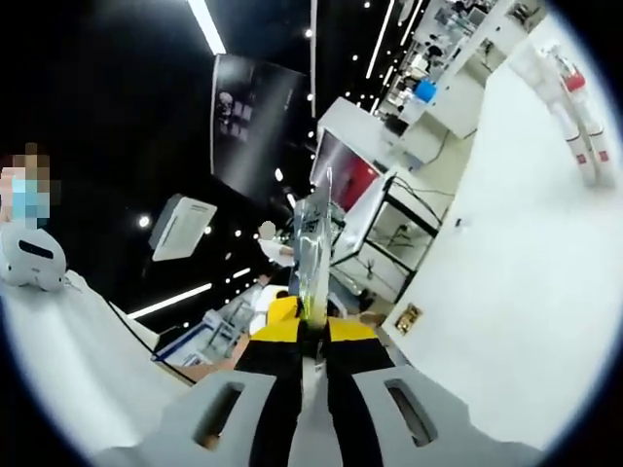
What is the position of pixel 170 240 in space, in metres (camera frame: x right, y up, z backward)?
(-1.866, -0.137, -2.232)

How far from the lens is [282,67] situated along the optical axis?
1.417 ft

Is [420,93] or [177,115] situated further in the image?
[420,93]

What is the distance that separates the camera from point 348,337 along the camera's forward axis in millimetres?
84

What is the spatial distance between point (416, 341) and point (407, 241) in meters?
2.096

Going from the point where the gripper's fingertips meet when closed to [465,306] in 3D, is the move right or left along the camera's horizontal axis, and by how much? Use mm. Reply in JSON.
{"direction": "right", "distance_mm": 229}

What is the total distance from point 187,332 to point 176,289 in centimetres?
200.1

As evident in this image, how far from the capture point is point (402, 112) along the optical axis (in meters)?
2.753

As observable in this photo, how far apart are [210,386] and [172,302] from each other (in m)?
4.581

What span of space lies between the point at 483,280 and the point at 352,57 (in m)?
5.212

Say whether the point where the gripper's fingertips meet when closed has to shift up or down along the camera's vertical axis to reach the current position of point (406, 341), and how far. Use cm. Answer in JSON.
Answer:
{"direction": "down", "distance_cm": 15.8}

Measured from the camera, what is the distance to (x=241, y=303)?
5.537m

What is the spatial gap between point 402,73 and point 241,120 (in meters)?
5.454

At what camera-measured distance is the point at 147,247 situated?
2.260m

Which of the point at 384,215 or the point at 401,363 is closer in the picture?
the point at 401,363

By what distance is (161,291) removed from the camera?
302.9 cm

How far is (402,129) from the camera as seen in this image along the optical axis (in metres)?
3.083

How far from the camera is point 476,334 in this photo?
0.618 feet

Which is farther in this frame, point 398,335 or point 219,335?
point 219,335

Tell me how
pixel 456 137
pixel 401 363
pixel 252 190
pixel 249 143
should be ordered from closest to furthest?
1. pixel 401 363
2. pixel 249 143
3. pixel 252 190
4. pixel 456 137

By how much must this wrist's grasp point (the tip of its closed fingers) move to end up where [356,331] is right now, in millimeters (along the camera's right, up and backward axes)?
(9, 7, 39)

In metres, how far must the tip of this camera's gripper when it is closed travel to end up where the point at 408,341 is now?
0.297

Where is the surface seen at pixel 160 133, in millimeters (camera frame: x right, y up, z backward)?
(-1615, 1018, -1544)

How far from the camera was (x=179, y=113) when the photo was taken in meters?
1.596

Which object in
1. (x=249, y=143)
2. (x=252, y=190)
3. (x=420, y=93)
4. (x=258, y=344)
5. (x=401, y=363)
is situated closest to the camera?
(x=258, y=344)

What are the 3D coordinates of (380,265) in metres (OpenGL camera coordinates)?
(0.584, -0.306, -1.728)

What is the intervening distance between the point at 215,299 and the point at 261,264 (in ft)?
6.047
